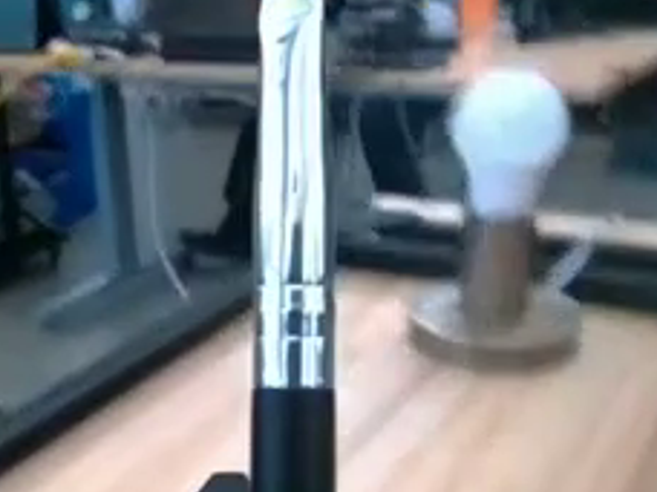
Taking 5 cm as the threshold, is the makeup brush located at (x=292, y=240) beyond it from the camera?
yes
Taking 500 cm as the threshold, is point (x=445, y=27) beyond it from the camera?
no
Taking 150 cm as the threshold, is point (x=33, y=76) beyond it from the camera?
yes
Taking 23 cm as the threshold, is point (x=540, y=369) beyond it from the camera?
yes
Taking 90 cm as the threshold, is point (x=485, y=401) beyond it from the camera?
no
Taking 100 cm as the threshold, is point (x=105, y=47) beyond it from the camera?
yes
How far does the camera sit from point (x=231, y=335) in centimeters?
about 57.2 cm
